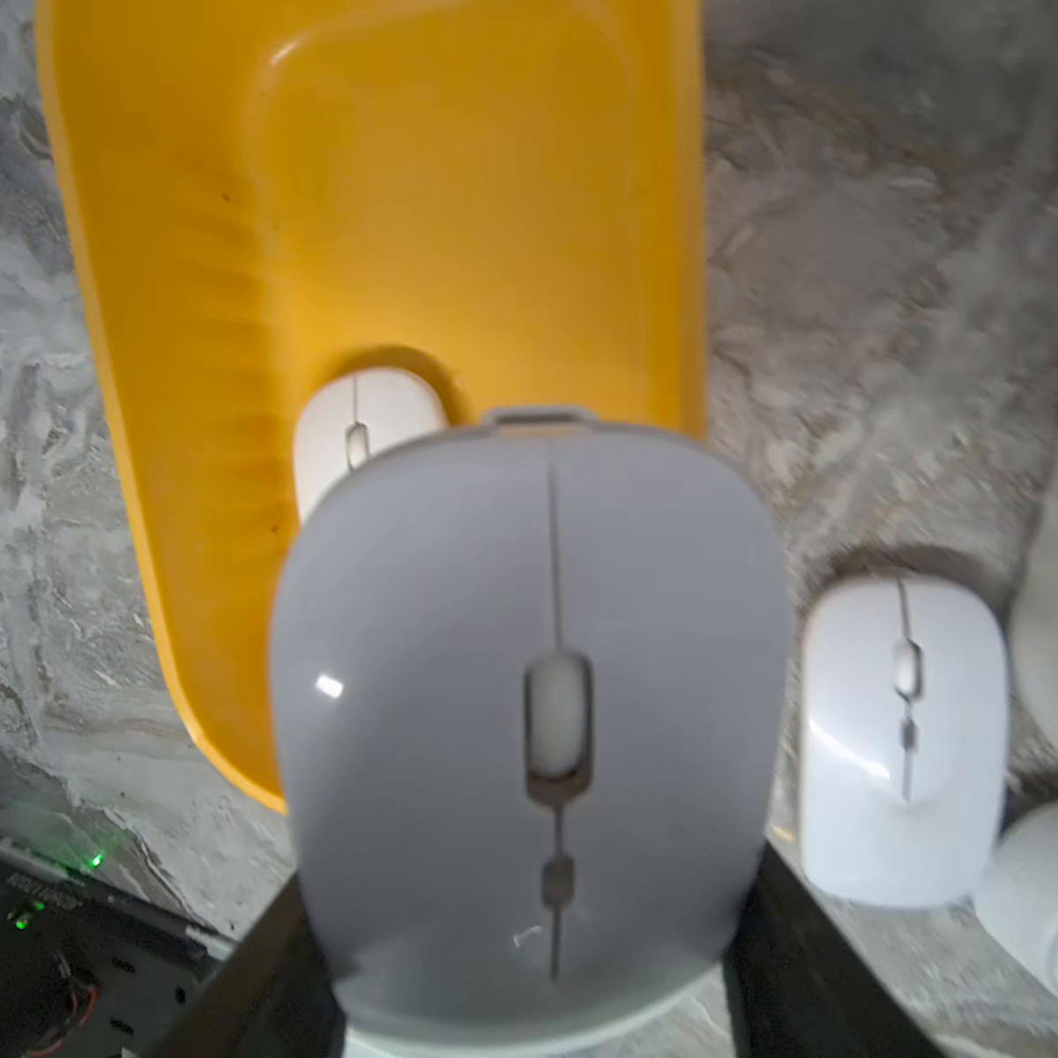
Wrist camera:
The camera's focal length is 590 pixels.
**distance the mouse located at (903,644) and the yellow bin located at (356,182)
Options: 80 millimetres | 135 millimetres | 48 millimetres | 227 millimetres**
227 millimetres

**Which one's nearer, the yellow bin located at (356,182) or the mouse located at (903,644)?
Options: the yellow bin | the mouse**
the mouse

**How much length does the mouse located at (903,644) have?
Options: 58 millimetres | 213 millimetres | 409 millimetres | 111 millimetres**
111 millimetres

